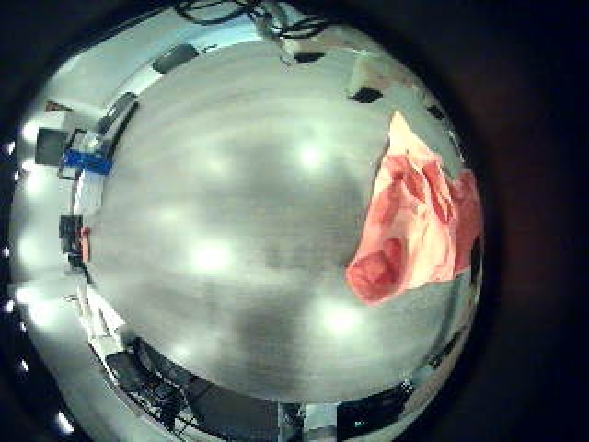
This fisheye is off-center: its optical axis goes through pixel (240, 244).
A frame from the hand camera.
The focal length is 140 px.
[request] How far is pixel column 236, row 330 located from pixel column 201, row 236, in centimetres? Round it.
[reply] ~17 centimeters
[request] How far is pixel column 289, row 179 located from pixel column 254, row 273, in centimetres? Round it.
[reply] ~14 centimeters
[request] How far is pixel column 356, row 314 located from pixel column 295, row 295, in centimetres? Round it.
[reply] ~10 centimeters
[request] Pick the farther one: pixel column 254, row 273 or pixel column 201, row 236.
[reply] pixel column 201, row 236
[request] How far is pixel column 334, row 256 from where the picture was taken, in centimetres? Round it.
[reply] ~16 centimeters
